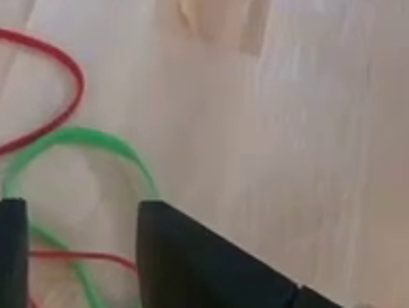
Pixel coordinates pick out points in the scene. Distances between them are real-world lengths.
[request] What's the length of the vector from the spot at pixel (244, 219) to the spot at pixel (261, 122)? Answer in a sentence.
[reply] The Euclidean distance from the spot at pixel (244, 219) to the spot at pixel (261, 122) measures 38 mm.
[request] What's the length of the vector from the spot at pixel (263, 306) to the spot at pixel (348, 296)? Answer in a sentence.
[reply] The Euclidean distance from the spot at pixel (263, 306) to the spot at pixel (348, 296) measures 172 mm.
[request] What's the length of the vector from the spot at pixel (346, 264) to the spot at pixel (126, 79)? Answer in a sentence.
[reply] The Euclidean distance from the spot at pixel (346, 264) to the spot at pixel (126, 79) measures 96 mm.
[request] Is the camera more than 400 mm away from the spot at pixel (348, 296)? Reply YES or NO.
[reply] NO.
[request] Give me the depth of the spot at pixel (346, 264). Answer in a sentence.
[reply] The spot at pixel (346, 264) is at a depth of 246 mm.
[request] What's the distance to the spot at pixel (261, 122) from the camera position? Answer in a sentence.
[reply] The z-distance from the camera to the spot at pixel (261, 122) is 259 mm.
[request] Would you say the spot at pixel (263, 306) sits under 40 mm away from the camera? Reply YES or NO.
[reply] NO.
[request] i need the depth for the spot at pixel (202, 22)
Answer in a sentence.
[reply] The spot at pixel (202, 22) appears at a camera distance of 269 mm.
